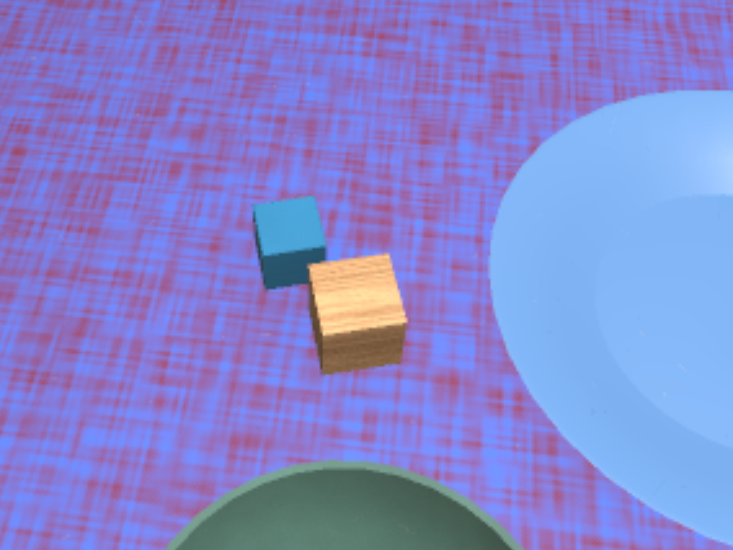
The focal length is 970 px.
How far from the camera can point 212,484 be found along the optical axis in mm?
388

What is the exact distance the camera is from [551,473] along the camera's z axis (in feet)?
1.308

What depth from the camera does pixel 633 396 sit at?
1.355 ft

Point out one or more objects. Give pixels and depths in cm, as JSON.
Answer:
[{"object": "cube", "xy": [287, 241], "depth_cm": 42.0}, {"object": "block", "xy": [354, 313], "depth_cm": 39.5}]

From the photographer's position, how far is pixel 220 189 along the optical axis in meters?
0.470

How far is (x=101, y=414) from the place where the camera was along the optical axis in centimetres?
40.2

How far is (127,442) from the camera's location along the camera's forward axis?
39.6 cm
